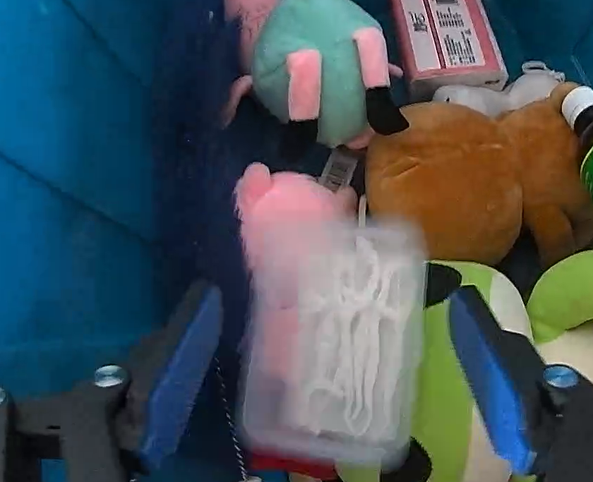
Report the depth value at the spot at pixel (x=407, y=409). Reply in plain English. That's 17.0 centimeters.
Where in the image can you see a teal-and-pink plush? (x=318, y=62)
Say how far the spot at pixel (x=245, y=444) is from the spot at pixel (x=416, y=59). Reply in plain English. It's about 27.9 centimeters.
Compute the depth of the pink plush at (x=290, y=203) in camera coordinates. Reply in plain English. Around 24.6 centimeters.
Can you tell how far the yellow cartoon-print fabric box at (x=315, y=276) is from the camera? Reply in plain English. There isn't a yellow cartoon-print fabric box in this view.
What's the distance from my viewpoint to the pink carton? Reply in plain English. 28.2 centimeters, roughly.
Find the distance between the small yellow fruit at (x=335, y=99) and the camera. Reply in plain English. No small yellow fruit in view, so I can't say.
